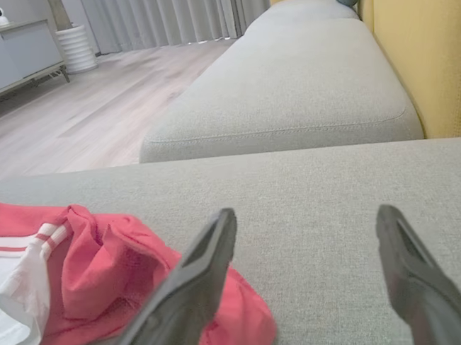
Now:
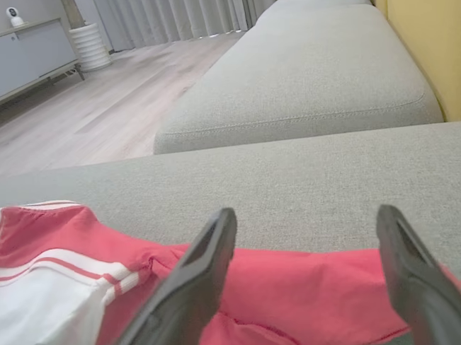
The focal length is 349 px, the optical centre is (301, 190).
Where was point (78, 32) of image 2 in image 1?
[64, 34]
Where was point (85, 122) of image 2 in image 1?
[69, 125]
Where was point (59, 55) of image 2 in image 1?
[44, 57]
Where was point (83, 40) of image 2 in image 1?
[70, 42]
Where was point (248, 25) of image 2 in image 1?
[238, 33]
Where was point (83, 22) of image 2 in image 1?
[70, 24]
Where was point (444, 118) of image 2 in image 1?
[424, 134]
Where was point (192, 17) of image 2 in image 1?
[181, 23]
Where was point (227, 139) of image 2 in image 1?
[214, 149]
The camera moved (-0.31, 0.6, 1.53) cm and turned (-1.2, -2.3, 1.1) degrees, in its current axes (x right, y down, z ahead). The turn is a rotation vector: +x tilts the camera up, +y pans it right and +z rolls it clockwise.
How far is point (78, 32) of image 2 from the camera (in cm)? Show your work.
In image 1: (64, 34)
Lens distortion: small
Corrected for the turn = (64, 34) rotated by (1.2, 2.3, -1.1) degrees = (79, 34)
Disparity in y = 34 - 32 = 2 px, too small to triangulate
Estimated depth: about 294.1 cm
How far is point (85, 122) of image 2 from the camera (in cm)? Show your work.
In image 1: (69, 125)
Lens distortion: small
Corrected for the turn = (69, 125) rotated by (1.2, 2.3, -1.1) degrees = (87, 123)
Disparity in x = 87 - 85 = 2 px, too small to triangulate
Estimated depth: about 193.6 cm
